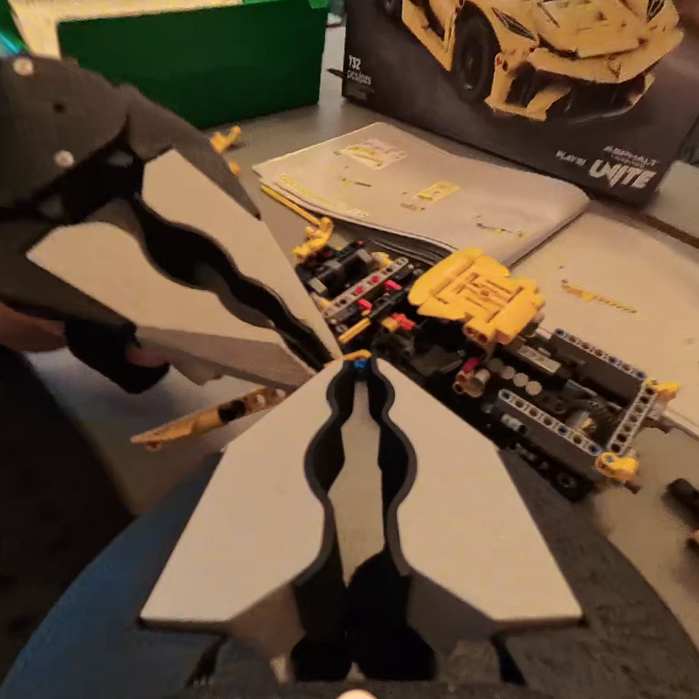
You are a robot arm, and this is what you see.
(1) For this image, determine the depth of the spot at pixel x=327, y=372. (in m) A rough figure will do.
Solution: 0.12 m.
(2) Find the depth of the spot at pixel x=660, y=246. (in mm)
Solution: 404 mm.
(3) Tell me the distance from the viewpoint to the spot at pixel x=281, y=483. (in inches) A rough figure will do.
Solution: 3 in.
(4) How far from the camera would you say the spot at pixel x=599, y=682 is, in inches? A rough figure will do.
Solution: 2 in.
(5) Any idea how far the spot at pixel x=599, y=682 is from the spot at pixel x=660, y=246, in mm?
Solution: 451 mm.
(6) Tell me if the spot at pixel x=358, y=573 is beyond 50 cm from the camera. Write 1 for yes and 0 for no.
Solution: 0
